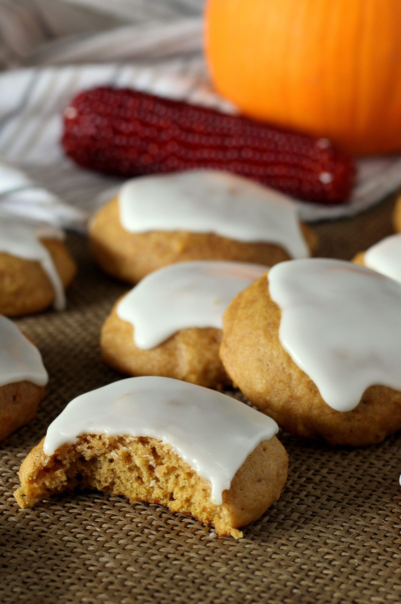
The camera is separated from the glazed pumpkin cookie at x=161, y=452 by 24.4 cm.
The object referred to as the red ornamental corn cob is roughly 11.5 cm long.
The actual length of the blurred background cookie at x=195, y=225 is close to 7.3 cm.
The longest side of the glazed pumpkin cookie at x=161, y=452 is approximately 5.9 cm.
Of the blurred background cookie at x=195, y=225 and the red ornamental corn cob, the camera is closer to the blurred background cookie.
